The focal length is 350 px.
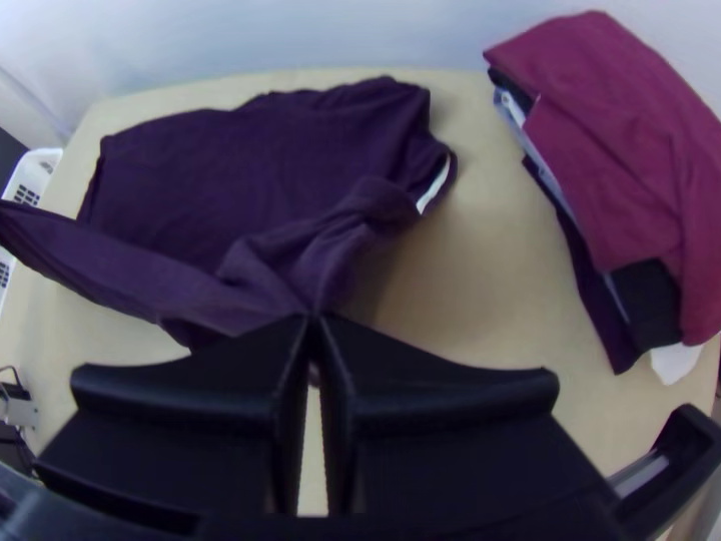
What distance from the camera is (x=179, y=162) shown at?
42.2 centimetres

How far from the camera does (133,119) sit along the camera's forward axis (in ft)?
1.670

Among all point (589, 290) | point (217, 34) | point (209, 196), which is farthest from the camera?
point (217, 34)

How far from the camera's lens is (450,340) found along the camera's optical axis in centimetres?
29.3

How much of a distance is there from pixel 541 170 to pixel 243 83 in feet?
1.454

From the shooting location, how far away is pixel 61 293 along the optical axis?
16.28 inches

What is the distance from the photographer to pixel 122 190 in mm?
441

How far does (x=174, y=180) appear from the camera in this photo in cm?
41.5

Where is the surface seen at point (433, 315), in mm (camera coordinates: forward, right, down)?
(303, 65, 40)

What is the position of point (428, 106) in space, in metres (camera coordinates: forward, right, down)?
(0.351, 0.081, -0.181)

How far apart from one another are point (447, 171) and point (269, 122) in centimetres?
22.8

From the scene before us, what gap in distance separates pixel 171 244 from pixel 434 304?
313mm

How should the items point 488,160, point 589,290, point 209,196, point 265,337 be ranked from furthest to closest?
1. point 209,196
2. point 488,160
3. point 589,290
4. point 265,337

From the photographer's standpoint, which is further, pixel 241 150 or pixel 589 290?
pixel 241 150

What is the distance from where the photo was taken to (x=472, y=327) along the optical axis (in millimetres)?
292

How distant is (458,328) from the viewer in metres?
0.295

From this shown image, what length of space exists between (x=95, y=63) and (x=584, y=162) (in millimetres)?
907

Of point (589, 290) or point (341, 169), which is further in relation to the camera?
point (341, 169)

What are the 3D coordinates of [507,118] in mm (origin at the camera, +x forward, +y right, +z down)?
(309, 157, -150)

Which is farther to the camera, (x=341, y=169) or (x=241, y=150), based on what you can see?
(x=241, y=150)

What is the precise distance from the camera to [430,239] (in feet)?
1.064

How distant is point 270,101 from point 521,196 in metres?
0.330

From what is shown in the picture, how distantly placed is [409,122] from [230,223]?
0.750 ft
